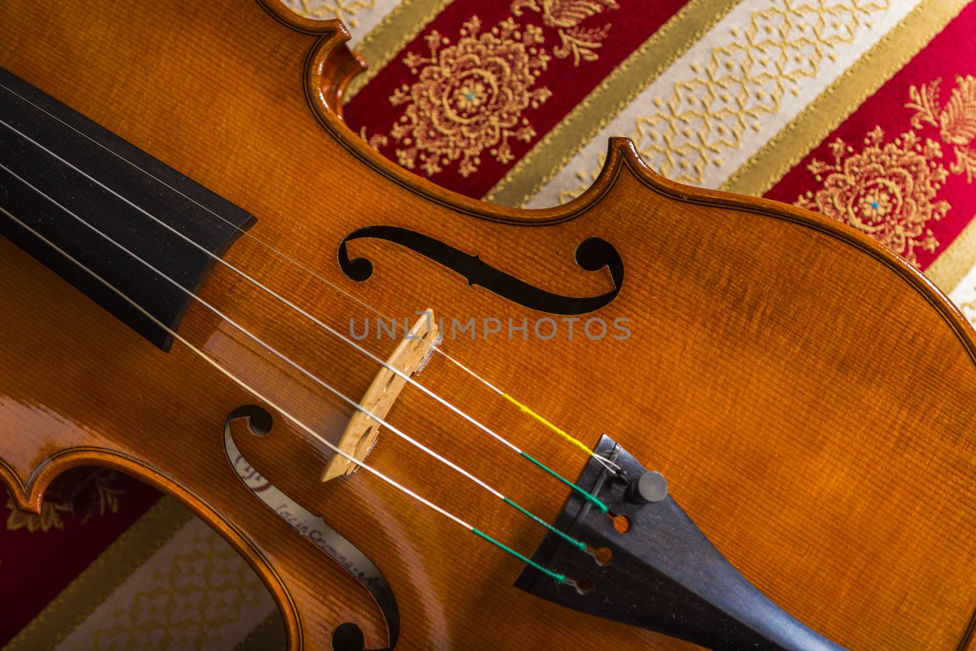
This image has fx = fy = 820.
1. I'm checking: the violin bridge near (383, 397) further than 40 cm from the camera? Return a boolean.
False
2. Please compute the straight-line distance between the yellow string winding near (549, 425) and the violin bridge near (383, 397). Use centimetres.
4
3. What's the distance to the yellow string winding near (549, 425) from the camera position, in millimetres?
201
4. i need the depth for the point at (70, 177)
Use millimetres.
214
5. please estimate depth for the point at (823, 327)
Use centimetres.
20
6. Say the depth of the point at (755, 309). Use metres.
0.20
